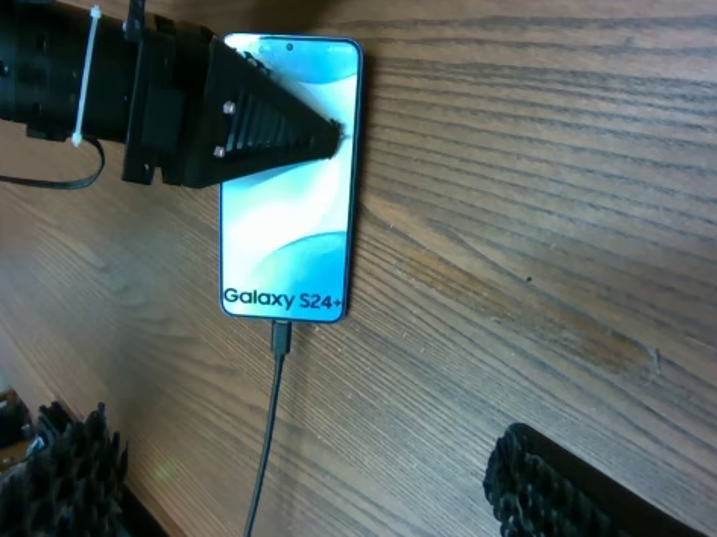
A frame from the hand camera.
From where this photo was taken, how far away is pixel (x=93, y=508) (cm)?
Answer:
7.9 cm.
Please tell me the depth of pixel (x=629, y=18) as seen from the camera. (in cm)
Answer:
20.7 cm.
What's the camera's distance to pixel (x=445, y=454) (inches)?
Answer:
10.8 in.
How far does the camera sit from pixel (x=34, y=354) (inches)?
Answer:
21.4 in.
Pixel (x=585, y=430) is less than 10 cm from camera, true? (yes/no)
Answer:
No.
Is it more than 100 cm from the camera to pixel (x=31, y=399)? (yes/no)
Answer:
No.
